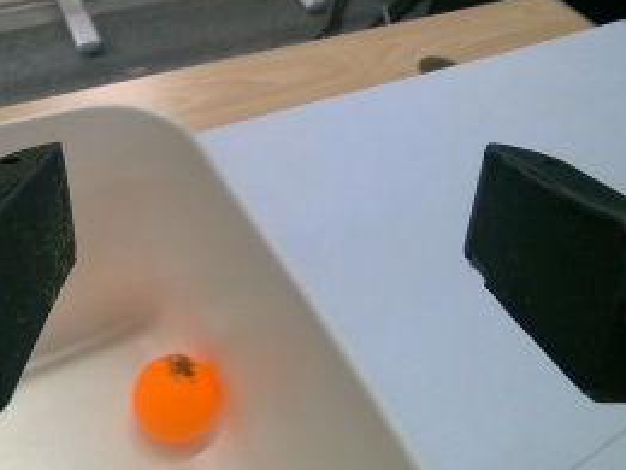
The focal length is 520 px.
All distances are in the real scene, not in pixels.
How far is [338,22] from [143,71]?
0.730 m

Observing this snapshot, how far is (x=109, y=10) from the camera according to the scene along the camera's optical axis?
1599 mm

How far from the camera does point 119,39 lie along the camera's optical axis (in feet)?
4.989

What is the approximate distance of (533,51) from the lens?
563mm

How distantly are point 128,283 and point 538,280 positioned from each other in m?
0.210

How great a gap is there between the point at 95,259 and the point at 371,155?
0.791ft

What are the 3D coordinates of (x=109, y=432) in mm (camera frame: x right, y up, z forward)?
(-100, -98, 248)

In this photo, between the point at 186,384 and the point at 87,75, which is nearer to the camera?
the point at 186,384

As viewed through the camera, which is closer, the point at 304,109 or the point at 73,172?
the point at 73,172

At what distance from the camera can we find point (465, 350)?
0.327 metres

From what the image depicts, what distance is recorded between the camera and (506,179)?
10.0cm

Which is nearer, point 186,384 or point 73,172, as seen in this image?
point 73,172

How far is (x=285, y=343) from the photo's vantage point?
0.562 ft

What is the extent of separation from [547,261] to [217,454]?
0.684ft

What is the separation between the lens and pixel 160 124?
0.589 feet

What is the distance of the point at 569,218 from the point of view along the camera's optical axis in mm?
87

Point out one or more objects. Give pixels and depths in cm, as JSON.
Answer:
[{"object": "bin", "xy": [234, 230], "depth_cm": 17.4}, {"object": "orange ball", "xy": [179, 401], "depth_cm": 23.5}]

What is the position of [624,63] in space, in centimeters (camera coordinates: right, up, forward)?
(31.7, 17.7, 58.0)
